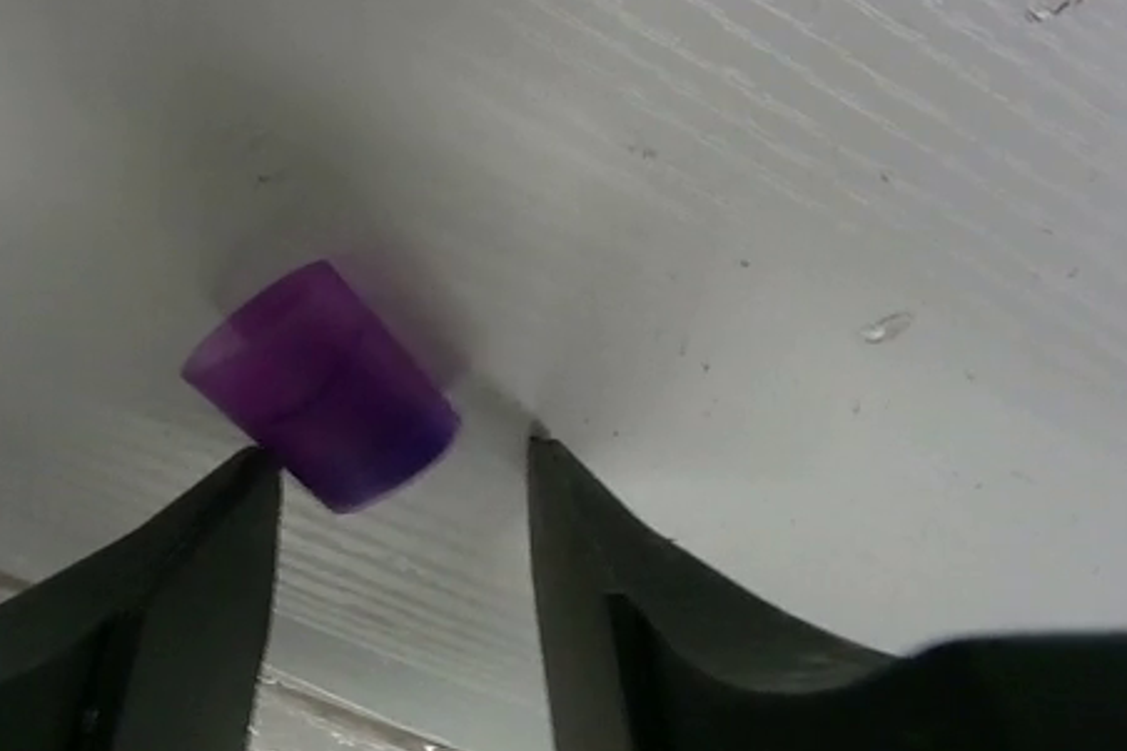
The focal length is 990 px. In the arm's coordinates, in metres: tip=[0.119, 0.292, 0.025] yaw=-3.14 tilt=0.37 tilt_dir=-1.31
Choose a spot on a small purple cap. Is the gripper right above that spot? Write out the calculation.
Small purple cap: at (322, 385)
Spot straight below the gripper: (401, 464)
Offset right in the image ≈ -0.009 m
Offset up in the image ≈ 0.020 m
Image right, in the arm's axes = (cos(yaw), sin(yaw)) = (cos(-3.14), sin(-3.14)) = (-1.000, -0.002)
Image up, in the arm's axes = (-sin(yaw), cos(yaw)) = (0.002, -1.000)
Move = offset right × image right + offset up × image up = -0.009 × (-1.000, -0.002) + 0.020 × (0.002, -1.000) = (0.009, -0.020) m
Target = tip + move = (0.119, 0.292) + (0.009, -0.020) = (0.128, 0.272) m
Distance to move = √(0.009² + (-0.020)²) = 0.022 m
Lined up (within 0.02 m)? 0.022 ≥ 0.02, so no
